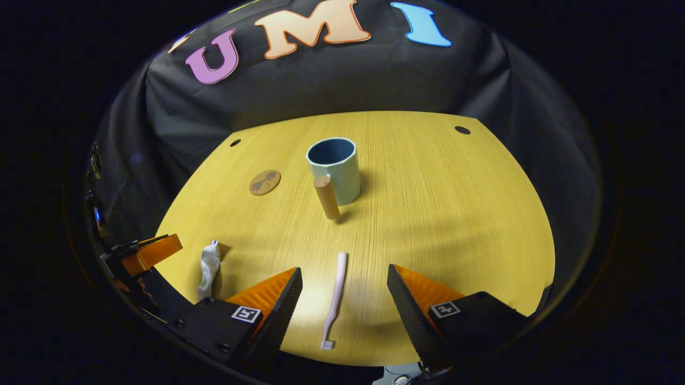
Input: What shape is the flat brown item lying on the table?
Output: It is round, like a disc.
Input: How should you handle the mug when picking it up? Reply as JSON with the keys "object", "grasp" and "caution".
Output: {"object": "mug", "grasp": "close the jaws firmly around the body or the handle", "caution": "keep it upright and set it down gently so it doesn't tip or chip"}
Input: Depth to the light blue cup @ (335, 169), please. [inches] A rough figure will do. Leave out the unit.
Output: 9
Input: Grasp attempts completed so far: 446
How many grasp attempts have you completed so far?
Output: I have completed 446 grasp attempts so far.
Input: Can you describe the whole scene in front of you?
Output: A wooden tabletop holds several small items spread out in front of my gripper, whose jaws have orange parts and printed square markers. Dark fabric hangs behind the table, with large colourful letters attached to it.
